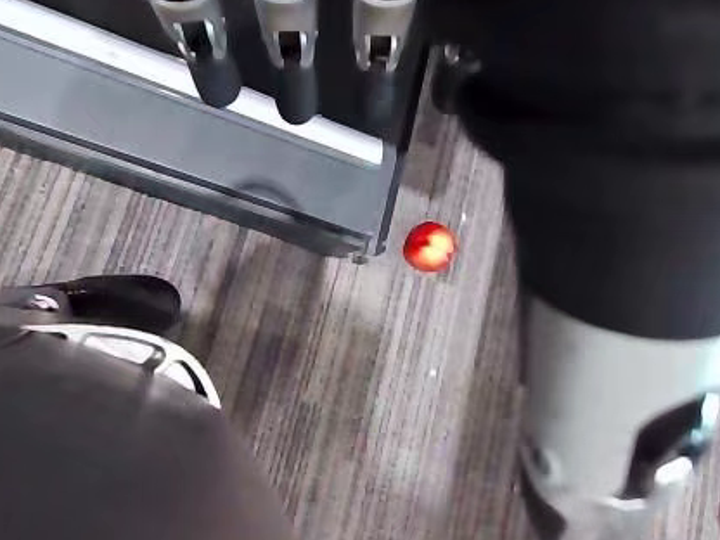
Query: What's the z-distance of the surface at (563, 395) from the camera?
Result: 8.8 cm
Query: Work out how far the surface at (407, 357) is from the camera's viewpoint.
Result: 63.1 cm
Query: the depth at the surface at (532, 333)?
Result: 8.7 cm
